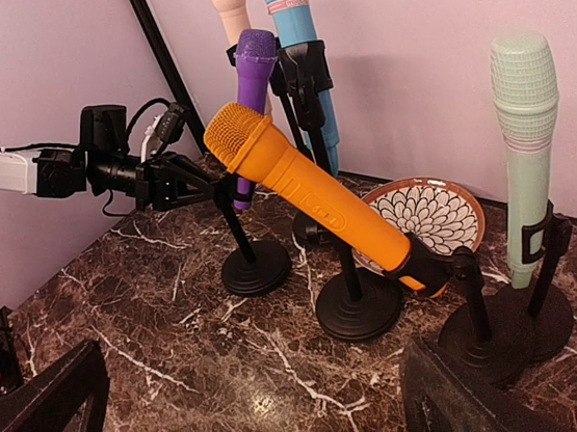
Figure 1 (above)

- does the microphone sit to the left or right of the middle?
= right
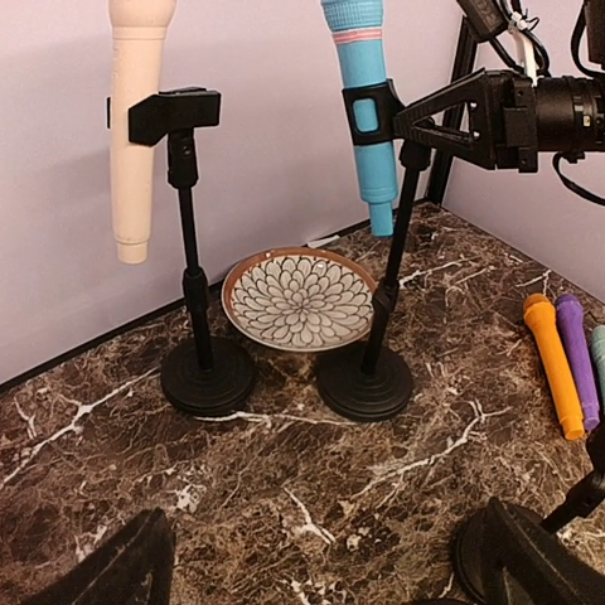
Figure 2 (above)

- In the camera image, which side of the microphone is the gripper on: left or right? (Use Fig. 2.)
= right
